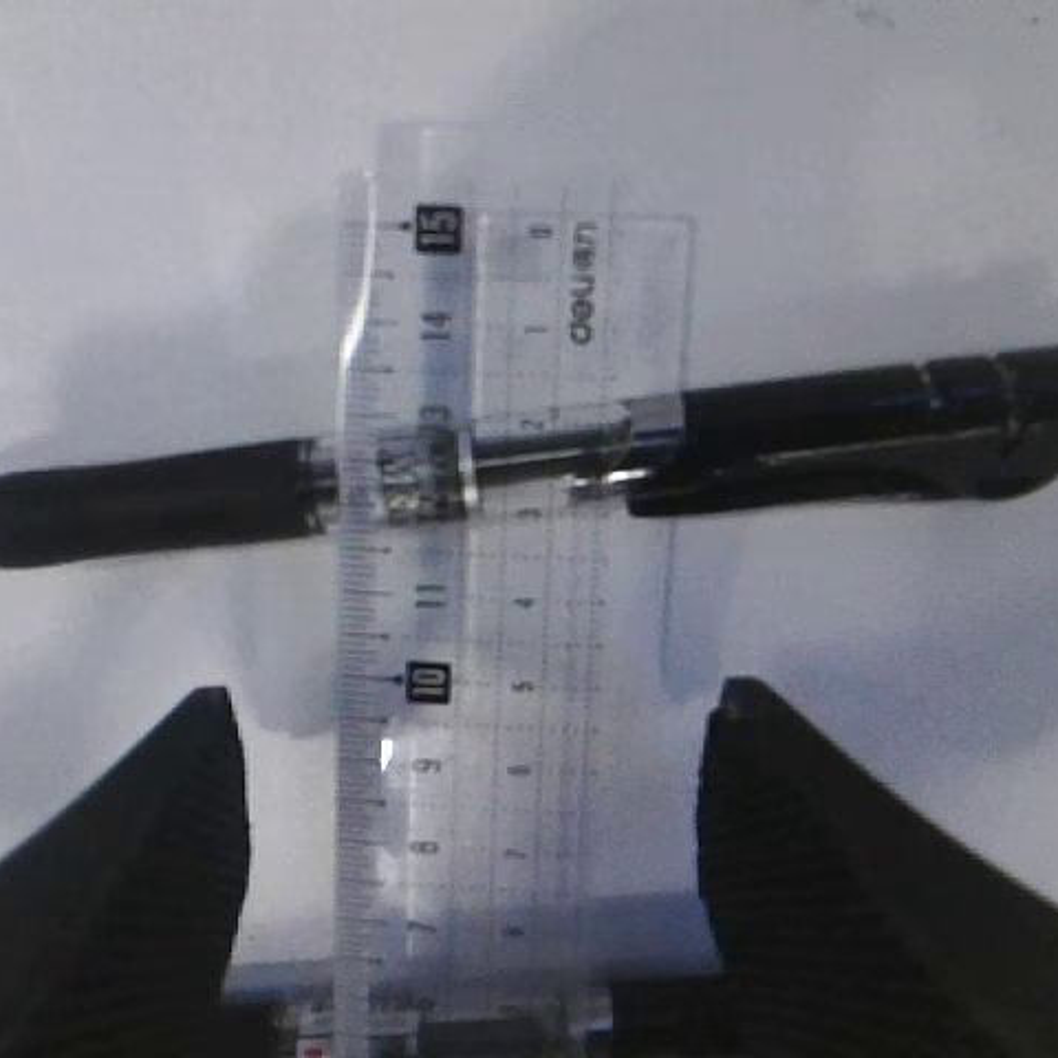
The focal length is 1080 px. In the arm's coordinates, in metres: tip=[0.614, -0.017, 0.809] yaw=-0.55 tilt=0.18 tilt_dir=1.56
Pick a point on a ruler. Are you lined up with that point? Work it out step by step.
Ruler: pixel (486, 660)
Where the gripper would land: (473, 667)
Offset right in the picture ≈ 0.002 m
Offset up in the picture ≈ 0.001 m
Picture right, in the arm's axes = (cos(yaw), sin(yaw)) = (cos(-0.55), sin(-0.55)) = (0.853, -0.523)
Picture up, in the arm's axes = (-sin(yaw), cos(yaw)) = (0.523, 0.853)
Move = offset right * picture right + offset up * picture up = 0.002 * (0.853, -0.523) + 0.001 * (0.523, 0.853) = (0.002, 0.000) m
New position = tip + move = (0.614, -0.017) + (0.002, 0.000) = (0.616, -0.017) m
Length of the move = sqrt(0.002^2 + 0.000^2) = 0.002 m
Lined up (within 0.02 m)? 0.002 < 0.02, so yes
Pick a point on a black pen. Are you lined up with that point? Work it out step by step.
Black pen: pixel (494, 468)
Where the gripper would land: (473, 667)
Offset right in the picture ≈ 0.002 m
Offset up in the picture ≈ 0.027 m
Picture right, in the arm's axes = (cos(yaw), sin(yaw)) = (cos(-0.55), sin(-0.55)) = (0.853, -0.523)
Picture up, in the arm's axes = (-sin(yaw), cos(yaw)) = (0.523, 0.853)
Move = offset right * picture right + offset up * picture up = 0.002 * (0.853, -0.523) + 0.027 * (0.523, 0.853) = (0.016, 0.022) m
New position = tip + move = (0.614, -0.017) + (0.016, 0.022) = (0.630, 0.005) m
Length of the move = sqrt(0.016^2 + 0.022^2) = 0.027 m
Lined up (within 0.02 m)? 0.027 >= 0.02, so no
